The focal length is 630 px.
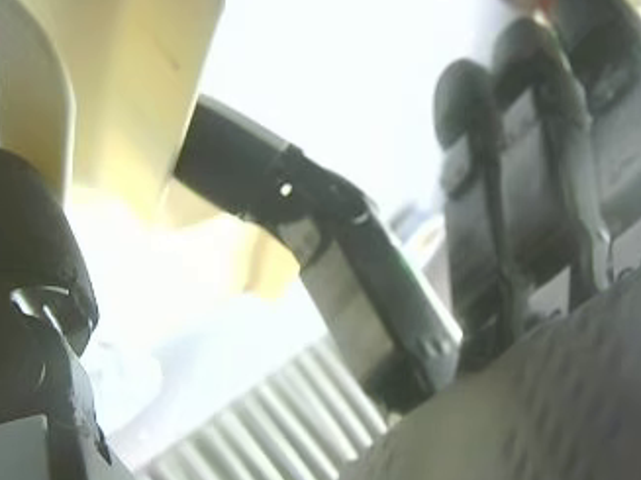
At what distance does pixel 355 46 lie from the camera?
0.769 feet

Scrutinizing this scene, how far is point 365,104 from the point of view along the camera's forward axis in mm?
267

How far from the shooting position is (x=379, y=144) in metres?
0.30

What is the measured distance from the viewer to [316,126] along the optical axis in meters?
0.25

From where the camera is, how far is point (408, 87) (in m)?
0.28

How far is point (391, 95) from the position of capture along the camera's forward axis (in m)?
0.28

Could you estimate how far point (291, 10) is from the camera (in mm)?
199
